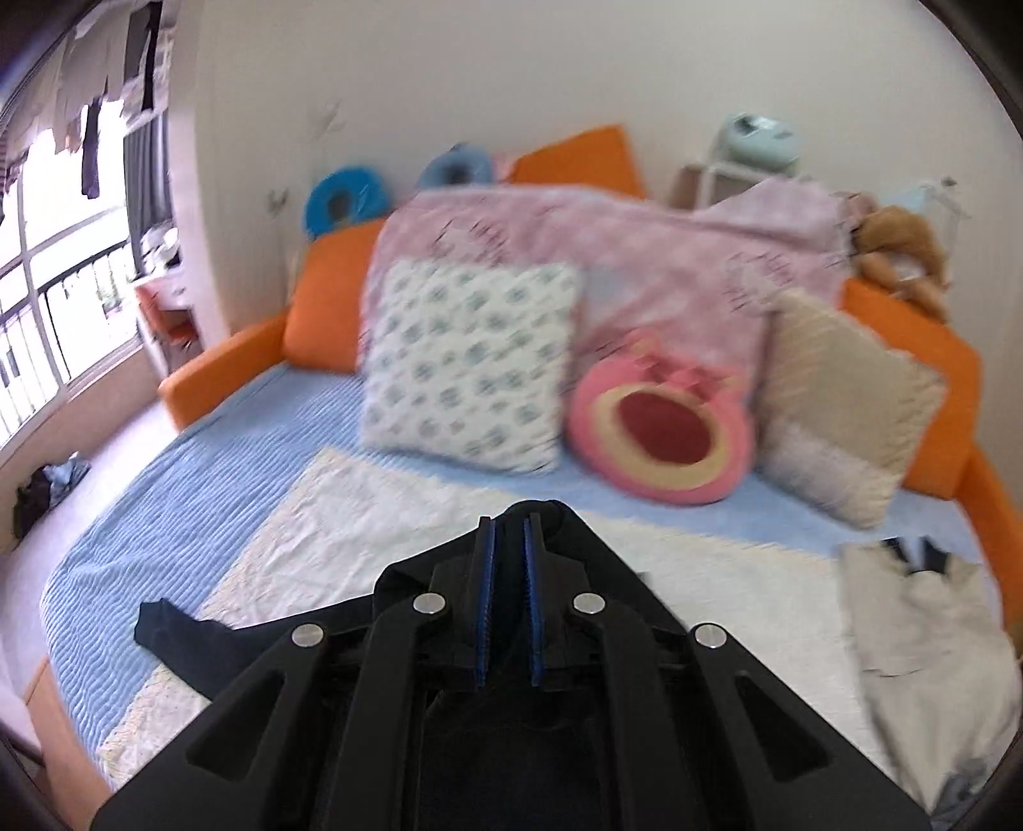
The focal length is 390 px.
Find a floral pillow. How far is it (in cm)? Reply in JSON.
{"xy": [467, 365], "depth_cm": 68.2}
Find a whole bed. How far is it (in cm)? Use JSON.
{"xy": [211, 461], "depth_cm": 71.3}
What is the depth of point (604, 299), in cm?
71.6
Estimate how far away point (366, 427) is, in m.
0.741
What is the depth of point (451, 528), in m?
0.598
